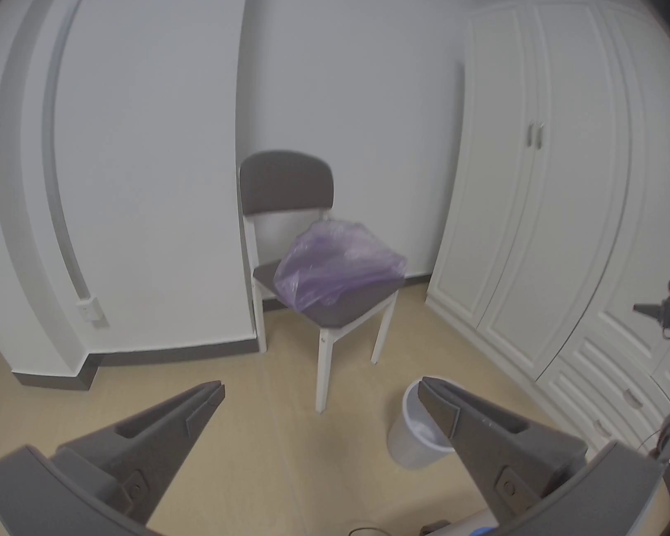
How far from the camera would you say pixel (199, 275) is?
64.0 centimeters

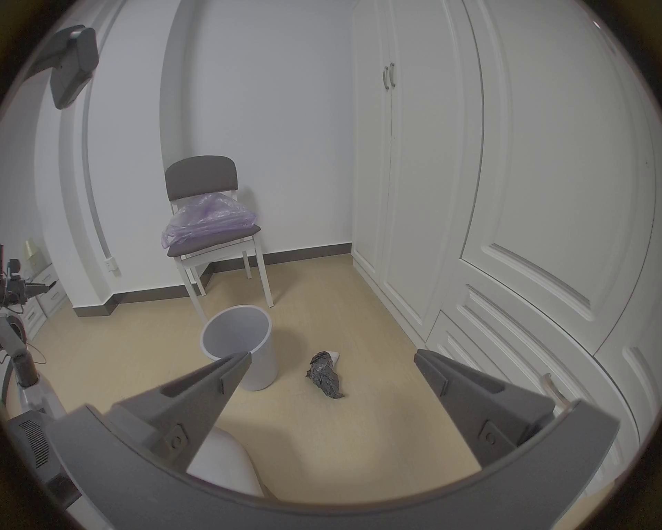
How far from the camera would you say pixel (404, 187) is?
60.5 centimeters

